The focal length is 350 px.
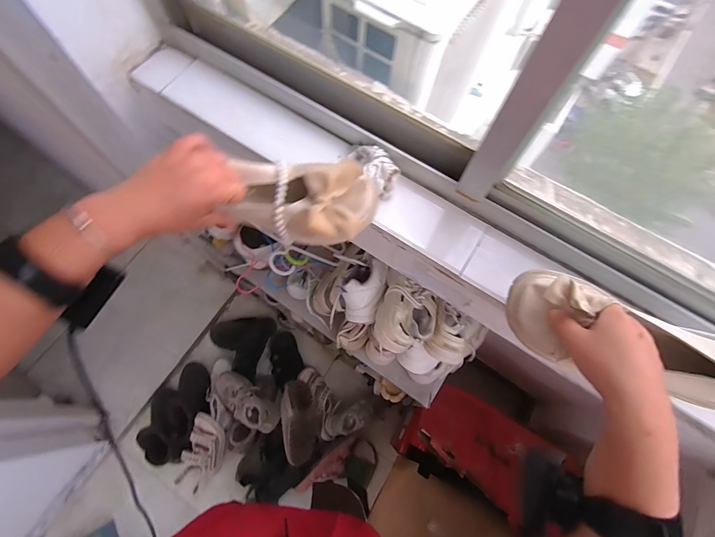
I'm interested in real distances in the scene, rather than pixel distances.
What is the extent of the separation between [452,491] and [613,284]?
2.543 ft

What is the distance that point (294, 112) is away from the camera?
0.69 m

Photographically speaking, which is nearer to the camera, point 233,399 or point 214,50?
point 214,50

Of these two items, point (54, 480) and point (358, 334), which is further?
point (54, 480)

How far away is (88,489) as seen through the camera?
120.0 cm

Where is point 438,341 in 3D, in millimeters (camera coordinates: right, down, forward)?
(161, 144, 686)

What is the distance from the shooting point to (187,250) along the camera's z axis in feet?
4.76

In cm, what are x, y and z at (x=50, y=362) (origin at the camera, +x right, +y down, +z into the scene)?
(-117.8, 35.9, 132.3)

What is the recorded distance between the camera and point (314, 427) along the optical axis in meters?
1.22

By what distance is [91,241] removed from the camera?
31.4cm

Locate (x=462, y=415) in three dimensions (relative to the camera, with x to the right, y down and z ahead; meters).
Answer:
(0.301, 0.421, 0.989)

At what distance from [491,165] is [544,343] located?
22.0cm

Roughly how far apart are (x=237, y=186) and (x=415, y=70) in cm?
50.2

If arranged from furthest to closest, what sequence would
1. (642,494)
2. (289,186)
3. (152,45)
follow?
(152,45) → (289,186) → (642,494)

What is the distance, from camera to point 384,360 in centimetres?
86.7

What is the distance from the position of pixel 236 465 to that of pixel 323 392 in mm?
401

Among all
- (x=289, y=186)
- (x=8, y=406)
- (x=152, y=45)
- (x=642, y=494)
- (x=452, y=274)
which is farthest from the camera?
(x=8, y=406)

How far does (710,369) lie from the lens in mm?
354

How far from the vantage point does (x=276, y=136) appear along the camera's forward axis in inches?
27.71

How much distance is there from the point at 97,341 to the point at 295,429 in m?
0.82

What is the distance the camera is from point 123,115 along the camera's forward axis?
66.3 cm

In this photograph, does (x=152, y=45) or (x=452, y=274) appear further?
(x=152, y=45)

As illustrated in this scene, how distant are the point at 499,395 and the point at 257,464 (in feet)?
3.02
